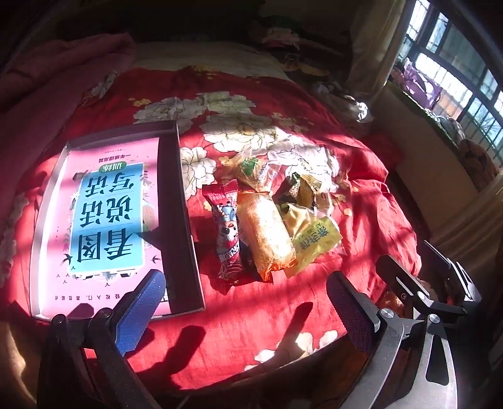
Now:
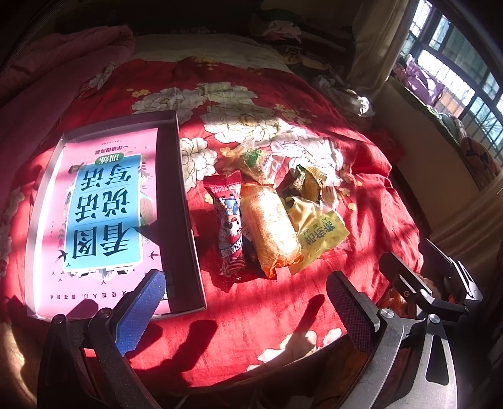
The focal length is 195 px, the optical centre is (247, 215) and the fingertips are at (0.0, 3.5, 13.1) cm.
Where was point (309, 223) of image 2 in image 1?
[303, 228]
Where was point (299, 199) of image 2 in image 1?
[294, 205]
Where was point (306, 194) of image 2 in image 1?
[301, 201]
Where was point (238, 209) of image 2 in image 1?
[235, 216]
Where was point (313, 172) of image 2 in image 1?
[307, 180]
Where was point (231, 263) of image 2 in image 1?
[228, 267]
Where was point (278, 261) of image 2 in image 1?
[273, 265]
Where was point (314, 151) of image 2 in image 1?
[310, 159]
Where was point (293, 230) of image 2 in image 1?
[288, 235]
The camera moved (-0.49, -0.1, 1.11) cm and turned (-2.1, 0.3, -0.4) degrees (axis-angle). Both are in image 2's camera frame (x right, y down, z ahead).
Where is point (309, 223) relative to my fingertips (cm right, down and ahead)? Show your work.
Match in image 1: (303, 228)
Lens distortion: small
With the camera's turn undone = (303, 228) rotated by (2.1, -0.3, 0.4) degrees = (302, 221)
Parallax in x = 302 - 309 = -7 px, too small to triangulate
Depth ≈ 21.4 cm
Right of the camera ≈ 7.1 cm
Down from the camera ≈ 0.9 cm
Offset = (right, down, depth) - fingertips = (7.1, 0.9, 21.4) - (0.0, 3.5, 13.1) = (7.1, -2.6, 8.3) cm
Between the fingers? no
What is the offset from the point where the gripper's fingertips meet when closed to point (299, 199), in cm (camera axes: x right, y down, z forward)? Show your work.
Match in image 1: (294, 205)
Lens distortion: small
With the camera's turn undone = (294, 205) rotated by (2.1, -0.3, 0.4) degrees = (293, 198)
Parallax in x = 293 - 299 = -6 px, too small to triangulate
Depth ≈ 22.4 cm
Right of the camera = (x - centre x) * depth / focal length = (299 - 247) * 22.4 / 195 = 6.0 cm
Down from the camera = (y - centre y) * depth / focal length = (199 - 215) * 22.4 / 195 = -1.8 cm
Offset = (right, down, depth) - fingertips = (6.0, -1.8, 22.4) - (0.0, 3.5, 13.1) = (6.0, -5.3, 9.3) cm
Between the fingers? no
